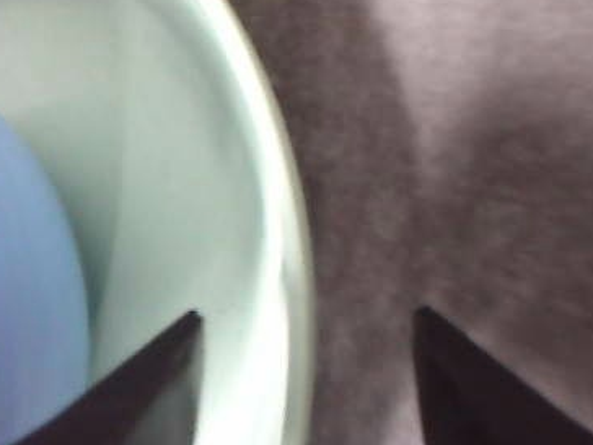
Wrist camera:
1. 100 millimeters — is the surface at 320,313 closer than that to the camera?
no
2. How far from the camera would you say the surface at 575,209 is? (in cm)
Around 12.1 centimeters.
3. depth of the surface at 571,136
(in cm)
Approximately 12.0 centimeters.
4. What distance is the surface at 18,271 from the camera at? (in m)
Looks like 0.124 meters.
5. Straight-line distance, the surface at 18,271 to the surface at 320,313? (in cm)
Estimated: 5.6 centimeters.
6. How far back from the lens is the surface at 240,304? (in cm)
Around 14.6 centimeters.
